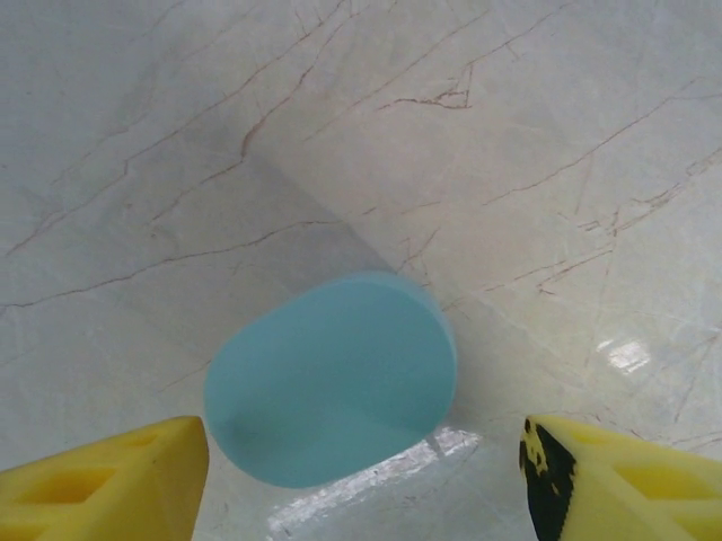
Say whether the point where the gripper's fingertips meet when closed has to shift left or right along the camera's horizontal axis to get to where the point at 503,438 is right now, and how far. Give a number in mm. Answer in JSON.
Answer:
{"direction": "right", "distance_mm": 37}

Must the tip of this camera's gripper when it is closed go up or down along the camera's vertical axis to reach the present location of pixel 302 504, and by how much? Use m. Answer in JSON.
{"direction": "down", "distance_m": 0.032}

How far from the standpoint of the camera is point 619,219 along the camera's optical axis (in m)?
0.103

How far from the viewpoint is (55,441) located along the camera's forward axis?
0.140 meters

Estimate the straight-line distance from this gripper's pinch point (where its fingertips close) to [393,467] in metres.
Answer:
0.035

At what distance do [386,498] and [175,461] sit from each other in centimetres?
6.6

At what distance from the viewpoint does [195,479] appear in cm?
8.8

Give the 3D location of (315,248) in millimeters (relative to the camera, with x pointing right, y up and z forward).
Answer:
(-11, 6, 117)

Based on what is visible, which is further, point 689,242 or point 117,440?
point 689,242

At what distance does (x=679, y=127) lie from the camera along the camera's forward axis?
99 millimetres

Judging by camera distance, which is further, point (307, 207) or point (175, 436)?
point (307, 207)

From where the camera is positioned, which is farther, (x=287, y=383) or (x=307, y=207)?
(x=307, y=207)

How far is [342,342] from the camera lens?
89 mm

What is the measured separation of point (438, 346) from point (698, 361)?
0.067 metres

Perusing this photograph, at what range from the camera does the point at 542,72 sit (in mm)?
102

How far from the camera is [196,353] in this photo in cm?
12.7

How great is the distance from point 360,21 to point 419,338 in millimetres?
77

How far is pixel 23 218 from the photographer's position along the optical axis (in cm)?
13.1

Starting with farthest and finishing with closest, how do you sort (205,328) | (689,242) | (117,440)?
(205,328) > (689,242) > (117,440)

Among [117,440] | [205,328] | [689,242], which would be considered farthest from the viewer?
[205,328]

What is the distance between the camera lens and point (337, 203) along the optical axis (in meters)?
0.114

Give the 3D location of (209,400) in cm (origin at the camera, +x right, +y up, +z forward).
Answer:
(-3.2, -2.8, 9.7)

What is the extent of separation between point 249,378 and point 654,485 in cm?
7.5

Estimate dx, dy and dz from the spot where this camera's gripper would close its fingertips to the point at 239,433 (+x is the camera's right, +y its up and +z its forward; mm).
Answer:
(-27, 0, 4)

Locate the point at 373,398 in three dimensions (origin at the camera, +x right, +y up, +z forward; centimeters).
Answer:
(0.4, -2.6, 9.1)

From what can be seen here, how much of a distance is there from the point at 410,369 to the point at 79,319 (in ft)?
0.339

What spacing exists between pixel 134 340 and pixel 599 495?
0.121 m
